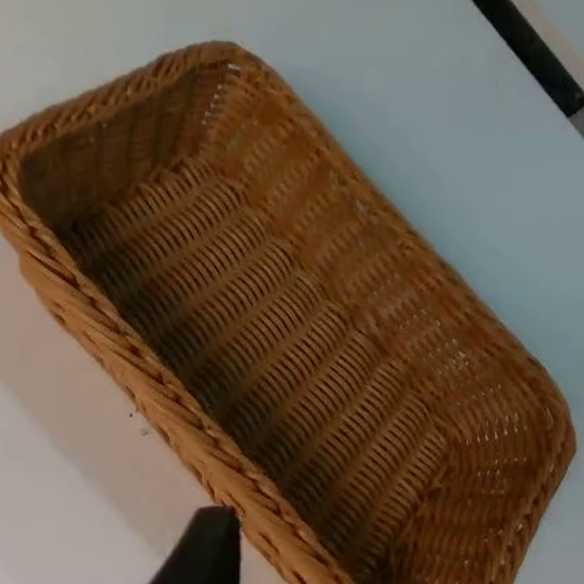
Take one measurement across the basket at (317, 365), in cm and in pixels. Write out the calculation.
True size ≈ 30.9 cm
Edge pixels: (75, 99), (510, 581)
Size in pixels = √((510 - 75)² + (581 - 99)²) = 649 px
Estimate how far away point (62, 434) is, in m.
0.39
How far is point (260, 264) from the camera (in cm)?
49.0
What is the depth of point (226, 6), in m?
0.60
